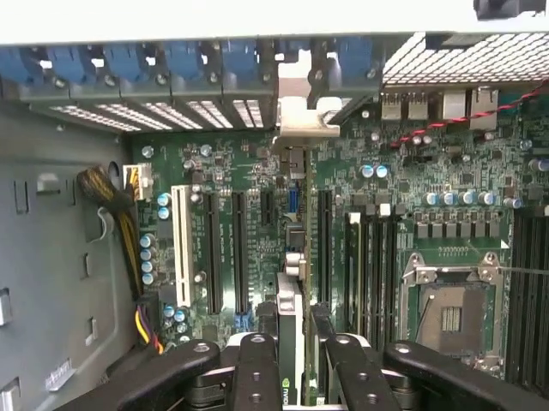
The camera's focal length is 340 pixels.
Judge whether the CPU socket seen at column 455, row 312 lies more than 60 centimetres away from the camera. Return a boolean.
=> false
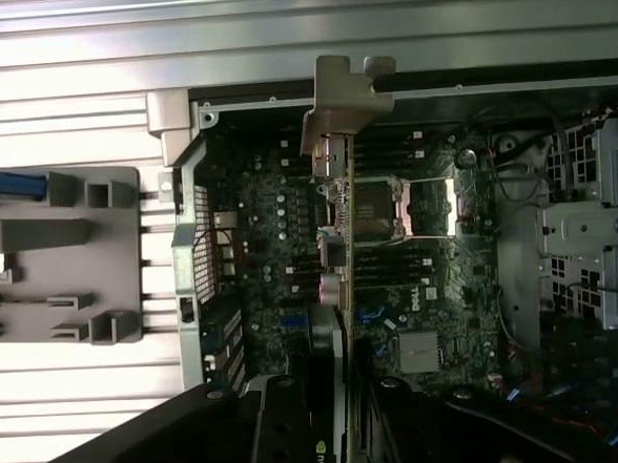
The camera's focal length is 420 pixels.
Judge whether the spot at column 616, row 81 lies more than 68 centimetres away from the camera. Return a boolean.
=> false
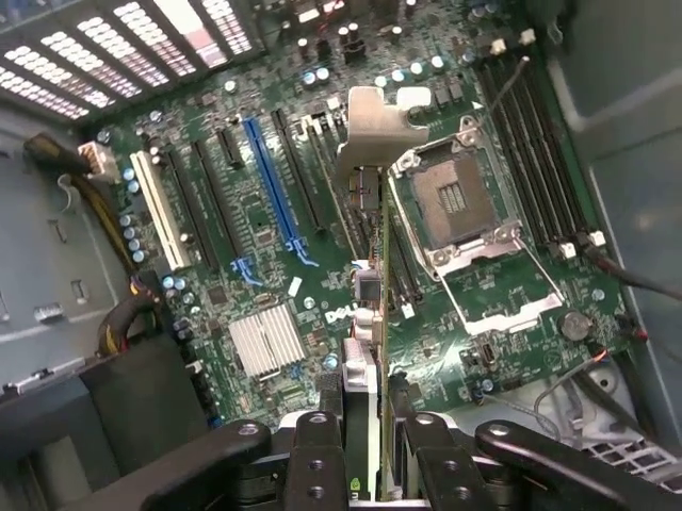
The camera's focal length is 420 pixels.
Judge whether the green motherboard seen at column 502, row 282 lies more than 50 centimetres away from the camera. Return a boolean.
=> false
